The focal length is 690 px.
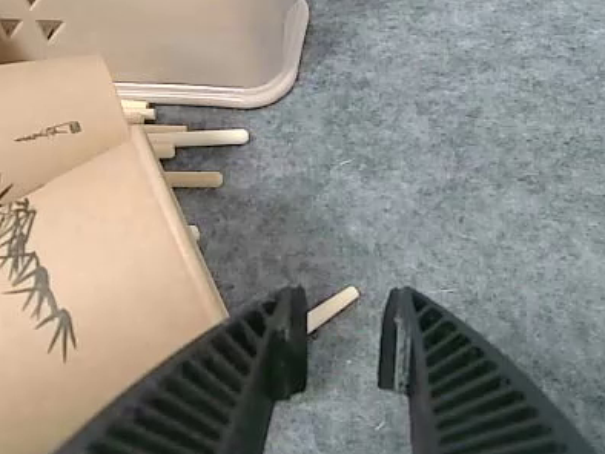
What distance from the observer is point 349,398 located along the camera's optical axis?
0.202 meters

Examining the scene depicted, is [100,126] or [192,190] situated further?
[192,190]

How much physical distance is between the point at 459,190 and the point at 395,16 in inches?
3.89

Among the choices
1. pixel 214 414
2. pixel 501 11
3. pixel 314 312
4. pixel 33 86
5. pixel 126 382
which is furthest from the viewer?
pixel 501 11

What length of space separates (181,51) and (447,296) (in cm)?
13.0

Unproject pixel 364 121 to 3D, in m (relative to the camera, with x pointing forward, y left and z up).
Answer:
(0.261, -0.024, 0.040)

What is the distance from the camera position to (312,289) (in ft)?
0.731

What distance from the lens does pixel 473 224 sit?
230mm

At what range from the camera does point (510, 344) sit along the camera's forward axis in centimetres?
20.5

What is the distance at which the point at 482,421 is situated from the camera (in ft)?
0.297

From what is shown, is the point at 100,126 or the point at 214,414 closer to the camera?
the point at 214,414

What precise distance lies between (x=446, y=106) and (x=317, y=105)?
5.0 centimetres

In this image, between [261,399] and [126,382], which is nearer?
[261,399]

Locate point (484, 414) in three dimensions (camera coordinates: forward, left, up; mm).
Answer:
(92, -24, -25)

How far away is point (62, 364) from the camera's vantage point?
14.7 centimetres

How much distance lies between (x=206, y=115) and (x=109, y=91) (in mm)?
79

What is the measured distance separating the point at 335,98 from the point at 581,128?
0.309 feet

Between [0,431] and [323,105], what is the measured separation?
0.164 m

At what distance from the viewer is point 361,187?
0.799ft

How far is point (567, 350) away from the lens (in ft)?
0.664

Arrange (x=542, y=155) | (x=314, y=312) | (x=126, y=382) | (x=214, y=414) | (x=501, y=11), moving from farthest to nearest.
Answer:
(x=501, y=11), (x=542, y=155), (x=314, y=312), (x=126, y=382), (x=214, y=414)

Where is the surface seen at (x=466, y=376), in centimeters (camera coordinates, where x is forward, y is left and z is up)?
(10.2, -2.4, -2.2)

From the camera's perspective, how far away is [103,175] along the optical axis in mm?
165
